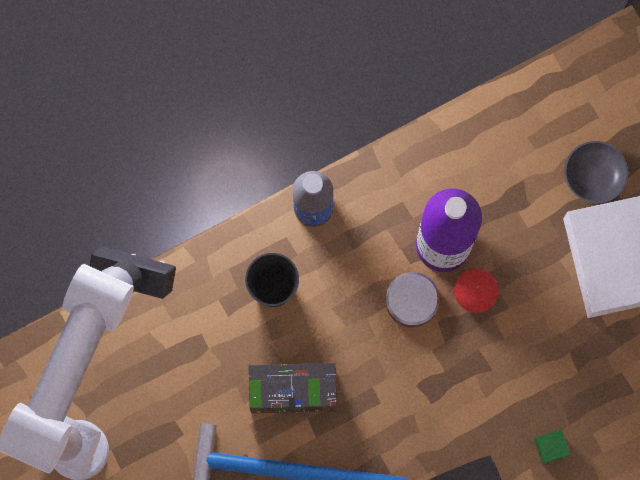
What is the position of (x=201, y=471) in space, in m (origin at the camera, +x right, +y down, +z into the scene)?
(-0.185, 0.361, 3.115)

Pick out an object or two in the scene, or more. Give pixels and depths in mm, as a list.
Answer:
- bottle [448, 229]: 2940 mm

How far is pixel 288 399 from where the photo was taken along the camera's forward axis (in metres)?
3.082

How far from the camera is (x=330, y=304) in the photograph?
3.189 meters

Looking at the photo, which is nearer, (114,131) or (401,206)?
(401,206)

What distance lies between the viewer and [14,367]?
10.405 ft

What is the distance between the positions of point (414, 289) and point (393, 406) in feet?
0.617

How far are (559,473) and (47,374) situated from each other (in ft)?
2.871

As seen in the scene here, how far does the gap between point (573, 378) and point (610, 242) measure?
0.224 m

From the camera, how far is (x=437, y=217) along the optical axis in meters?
2.942

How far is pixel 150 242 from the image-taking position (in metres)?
4.138

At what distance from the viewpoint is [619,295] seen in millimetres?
3132

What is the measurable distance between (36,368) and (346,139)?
119.9cm

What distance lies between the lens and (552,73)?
325.7 cm

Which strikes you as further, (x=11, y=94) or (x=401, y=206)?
(x=11, y=94)

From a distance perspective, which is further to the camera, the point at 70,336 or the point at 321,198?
the point at 321,198

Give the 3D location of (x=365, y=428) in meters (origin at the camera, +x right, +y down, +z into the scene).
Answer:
(0.072, 0.298, 3.153)

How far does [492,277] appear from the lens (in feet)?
10.327
